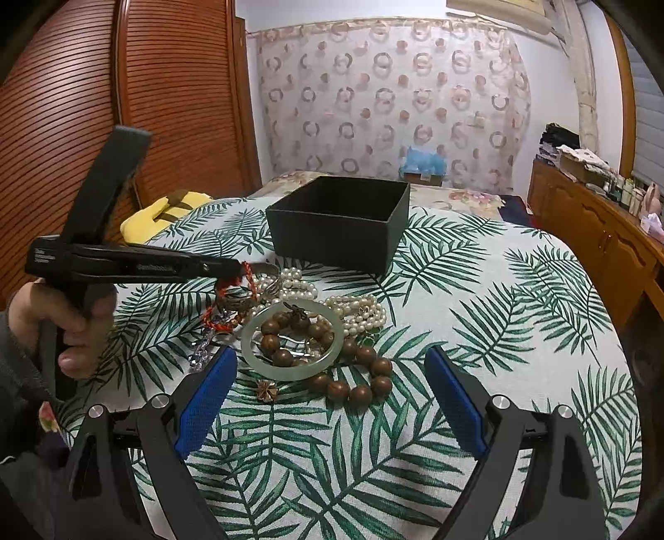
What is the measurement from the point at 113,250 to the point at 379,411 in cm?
18.1

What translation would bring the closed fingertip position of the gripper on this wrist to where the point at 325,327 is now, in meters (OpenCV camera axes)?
(-0.005, -0.003, 0.049)

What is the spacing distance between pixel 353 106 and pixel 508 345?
2.149m

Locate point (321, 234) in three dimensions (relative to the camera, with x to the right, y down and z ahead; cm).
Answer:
(-0.9, -4.3, 23.9)

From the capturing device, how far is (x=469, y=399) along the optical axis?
7.1cm

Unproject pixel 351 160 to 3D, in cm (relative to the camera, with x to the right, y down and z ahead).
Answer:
(17.9, -103.3, 202.7)

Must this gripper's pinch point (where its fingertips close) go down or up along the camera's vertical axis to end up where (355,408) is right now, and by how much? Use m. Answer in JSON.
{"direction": "down", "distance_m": 0.041}

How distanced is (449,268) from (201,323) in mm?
244

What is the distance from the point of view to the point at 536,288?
0.670 feet

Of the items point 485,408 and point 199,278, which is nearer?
point 485,408

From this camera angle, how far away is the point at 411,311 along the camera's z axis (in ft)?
0.661

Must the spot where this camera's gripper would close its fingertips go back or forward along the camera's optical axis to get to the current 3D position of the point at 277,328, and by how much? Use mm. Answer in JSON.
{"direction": "forward", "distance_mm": 45}

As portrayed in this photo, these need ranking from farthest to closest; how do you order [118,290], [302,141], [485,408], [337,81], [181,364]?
[302,141] → [337,81] → [118,290] → [181,364] → [485,408]

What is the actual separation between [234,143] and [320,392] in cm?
141.2

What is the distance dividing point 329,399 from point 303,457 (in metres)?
0.041

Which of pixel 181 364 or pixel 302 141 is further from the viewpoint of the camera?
pixel 302 141

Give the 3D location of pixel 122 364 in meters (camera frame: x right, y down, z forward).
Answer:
(-0.191, 0.077, 0.166)

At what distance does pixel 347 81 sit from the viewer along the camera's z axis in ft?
5.279

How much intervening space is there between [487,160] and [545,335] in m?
2.069

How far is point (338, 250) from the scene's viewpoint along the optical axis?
24.3 centimetres

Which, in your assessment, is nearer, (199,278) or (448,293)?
(448,293)

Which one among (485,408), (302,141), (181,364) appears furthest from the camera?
(302,141)

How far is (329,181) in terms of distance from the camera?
33.2 cm

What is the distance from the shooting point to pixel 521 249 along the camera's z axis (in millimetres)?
261

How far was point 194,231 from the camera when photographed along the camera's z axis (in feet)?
1.220

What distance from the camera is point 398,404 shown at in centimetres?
14.0

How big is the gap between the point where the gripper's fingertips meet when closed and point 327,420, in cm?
4.8
